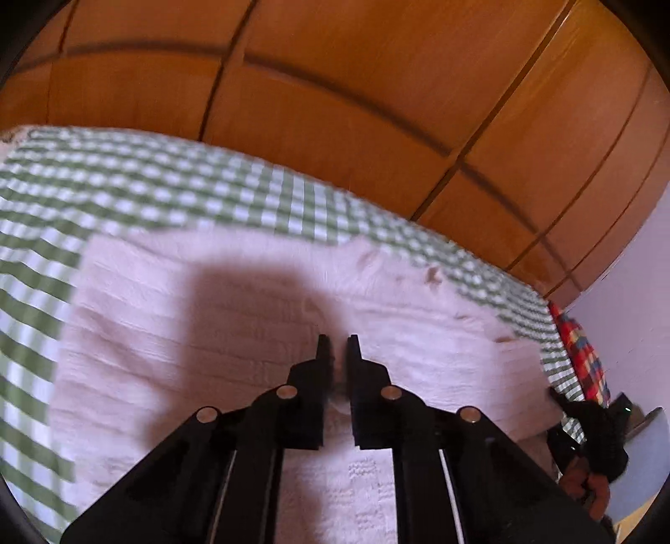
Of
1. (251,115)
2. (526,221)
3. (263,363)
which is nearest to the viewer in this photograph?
(263,363)

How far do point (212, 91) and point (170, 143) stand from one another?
99 mm

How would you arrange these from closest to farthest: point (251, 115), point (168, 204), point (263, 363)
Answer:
1. point (263, 363)
2. point (168, 204)
3. point (251, 115)

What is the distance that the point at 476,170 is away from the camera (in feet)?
1.290

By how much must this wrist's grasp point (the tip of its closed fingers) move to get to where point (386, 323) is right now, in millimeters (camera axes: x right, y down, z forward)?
(47, 4, 93)

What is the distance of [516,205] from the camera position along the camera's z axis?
0.452 meters

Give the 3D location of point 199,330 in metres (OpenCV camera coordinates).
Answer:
(-0.088, 0.033, 0.149)

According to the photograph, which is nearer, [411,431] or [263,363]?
[411,431]

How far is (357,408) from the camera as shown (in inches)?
3.04

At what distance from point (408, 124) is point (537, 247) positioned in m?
0.540

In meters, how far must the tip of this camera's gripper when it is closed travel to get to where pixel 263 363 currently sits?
0.056

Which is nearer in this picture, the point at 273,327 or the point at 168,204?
the point at 273,327

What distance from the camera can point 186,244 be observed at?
176 millimetres

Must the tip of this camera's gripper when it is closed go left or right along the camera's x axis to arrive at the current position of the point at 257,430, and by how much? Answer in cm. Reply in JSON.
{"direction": "left", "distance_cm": 2.2}

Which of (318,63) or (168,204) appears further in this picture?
(318,63)

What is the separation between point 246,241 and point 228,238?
0.61 inches

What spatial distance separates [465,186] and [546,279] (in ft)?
2.014

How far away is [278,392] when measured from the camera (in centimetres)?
8.0

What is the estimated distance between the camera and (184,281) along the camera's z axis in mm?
161

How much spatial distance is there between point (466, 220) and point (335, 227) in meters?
0.338

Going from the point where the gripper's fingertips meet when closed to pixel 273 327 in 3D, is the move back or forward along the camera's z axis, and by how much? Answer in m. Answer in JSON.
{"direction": "forward", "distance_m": 0.045}

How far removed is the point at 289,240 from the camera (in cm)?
22.7

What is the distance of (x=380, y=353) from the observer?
20.4cm

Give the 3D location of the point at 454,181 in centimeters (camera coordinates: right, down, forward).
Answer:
(22.3, -18.1, 41.3)

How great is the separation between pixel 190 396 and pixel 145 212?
17.4 centimetres

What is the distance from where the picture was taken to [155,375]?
0.379 feet

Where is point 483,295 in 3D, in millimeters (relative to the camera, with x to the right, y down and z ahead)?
(263, 27, 400)
